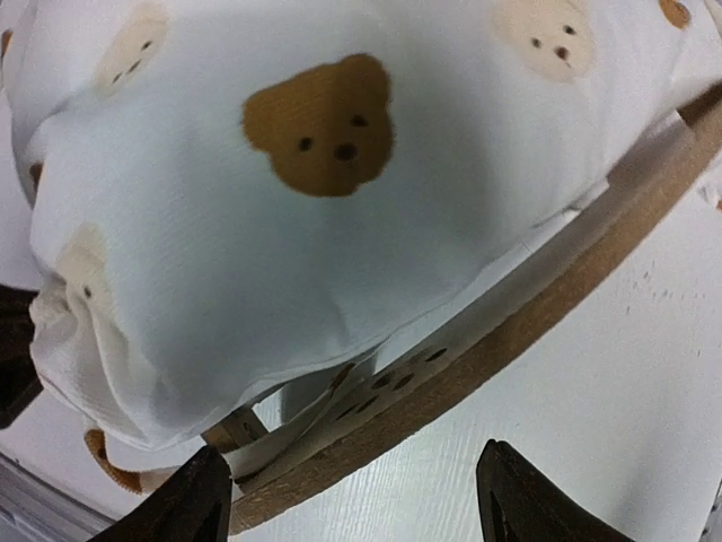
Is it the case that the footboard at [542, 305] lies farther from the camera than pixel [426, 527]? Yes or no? no
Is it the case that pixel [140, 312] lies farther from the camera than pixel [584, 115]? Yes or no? no
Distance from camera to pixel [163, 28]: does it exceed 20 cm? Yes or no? no
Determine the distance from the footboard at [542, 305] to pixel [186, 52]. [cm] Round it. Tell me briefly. Straight-line distance, the footboard at [542, 305] to pixel [186, 52]: 13 cm.
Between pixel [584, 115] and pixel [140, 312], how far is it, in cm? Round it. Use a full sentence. The segment joining pixel [140, 312] and pixel [584, 115] has a length of 14 cm.
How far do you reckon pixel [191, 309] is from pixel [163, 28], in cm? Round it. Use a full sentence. Between pixel [191, 309] and pixel [163, 28], the distance is 8 cm.
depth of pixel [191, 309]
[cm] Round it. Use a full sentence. In camera coordinates, pixel [191, 309] has a depth of 9 cm.
